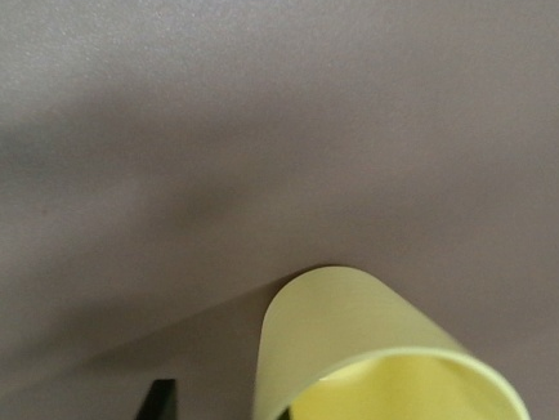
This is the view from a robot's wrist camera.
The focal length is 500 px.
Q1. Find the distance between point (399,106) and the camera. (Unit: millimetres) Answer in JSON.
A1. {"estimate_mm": 194}

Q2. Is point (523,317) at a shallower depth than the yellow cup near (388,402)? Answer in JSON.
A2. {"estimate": false}

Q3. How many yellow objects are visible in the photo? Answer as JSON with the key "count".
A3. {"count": 1}

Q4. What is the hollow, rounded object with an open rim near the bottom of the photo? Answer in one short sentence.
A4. It is a cup.

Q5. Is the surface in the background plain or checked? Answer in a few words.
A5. Plain

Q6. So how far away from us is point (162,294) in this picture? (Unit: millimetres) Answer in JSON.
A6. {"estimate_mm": 195}

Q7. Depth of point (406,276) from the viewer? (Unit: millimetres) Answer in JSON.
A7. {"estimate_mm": 217}

